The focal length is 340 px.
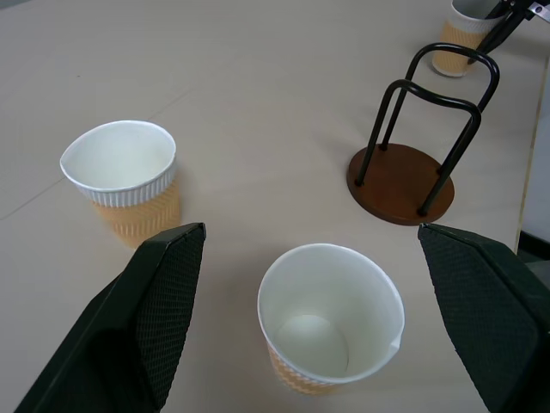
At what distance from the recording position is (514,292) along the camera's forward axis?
6.3cm

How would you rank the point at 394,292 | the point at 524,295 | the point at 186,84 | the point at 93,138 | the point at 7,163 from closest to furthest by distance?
the point at 524,295
the point at 394,292
the point at 93,138
the point at 7,163
the point at 186,84

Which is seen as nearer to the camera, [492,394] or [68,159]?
[492,394]

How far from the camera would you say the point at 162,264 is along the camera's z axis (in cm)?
7.1

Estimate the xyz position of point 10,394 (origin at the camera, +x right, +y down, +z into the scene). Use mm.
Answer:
(-155, 109, 196)

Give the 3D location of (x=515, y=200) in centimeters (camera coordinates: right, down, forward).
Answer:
(23.8, -0.7, 33.1)

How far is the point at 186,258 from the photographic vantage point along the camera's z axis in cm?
8.7

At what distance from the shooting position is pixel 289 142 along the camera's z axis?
0.358 meters

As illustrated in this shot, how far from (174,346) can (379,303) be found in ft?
0.436

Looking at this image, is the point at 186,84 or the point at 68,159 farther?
the point at 186,84

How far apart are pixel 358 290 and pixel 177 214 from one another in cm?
15.1

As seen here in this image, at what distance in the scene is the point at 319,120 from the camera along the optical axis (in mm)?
389

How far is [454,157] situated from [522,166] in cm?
17.0

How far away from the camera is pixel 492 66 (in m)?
0.243

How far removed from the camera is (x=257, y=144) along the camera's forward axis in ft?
1.162

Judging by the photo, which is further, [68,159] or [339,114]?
[339,114]

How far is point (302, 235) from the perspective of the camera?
283 mm

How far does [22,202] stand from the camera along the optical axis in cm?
28.8

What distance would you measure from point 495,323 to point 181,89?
41.9 cm

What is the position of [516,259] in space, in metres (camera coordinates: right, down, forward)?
(0.051, 0.011, 0.071)

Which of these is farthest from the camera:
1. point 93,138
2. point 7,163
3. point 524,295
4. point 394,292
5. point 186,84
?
point 186,84

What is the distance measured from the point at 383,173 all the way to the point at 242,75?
0.781 ft

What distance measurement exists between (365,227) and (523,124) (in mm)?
268
